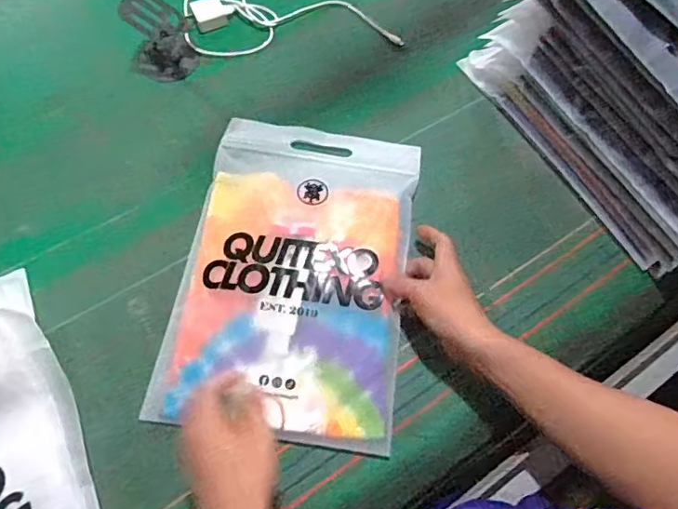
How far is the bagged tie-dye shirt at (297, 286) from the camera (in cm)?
58.9
